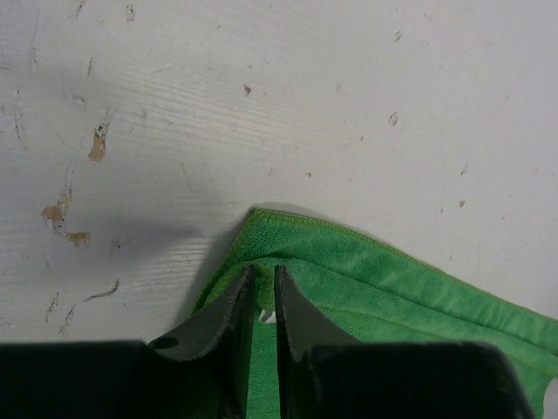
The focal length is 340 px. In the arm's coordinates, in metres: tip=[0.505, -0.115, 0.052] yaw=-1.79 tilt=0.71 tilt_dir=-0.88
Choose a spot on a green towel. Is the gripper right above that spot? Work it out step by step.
Green towel: at (380, 294)
Spot straight below the gripper: (237, 242)
Error right in the picture: about 0.112 m
Error up in the picture: about -0.064 m
Picture right, in the arm's axes = (cos(yaw), sin(yaw)) = (cos(-1.79), sin(-1.79)) = (-0.217, -0.976)
Picture up, in the arm's axes = (-sin(yaw), cos(yaw)) = (0.976, -0.217)
Move = error right * picture right + error up * picture up = 0.112 * (-0.217, -0.976) + (-0.064) * (0.976, -0.217) = (-0.087, -0.095) m
New position = tip + move = (0.505, -0.115) + (-0.087, -0.095) = (0.418, -0.210) m
Distance to move = sqrt((-0.087)^2 + (-0.095)^2) = 0.129 m
Lined up (within 0.02 m)? 0.129 >= 0.02, so no
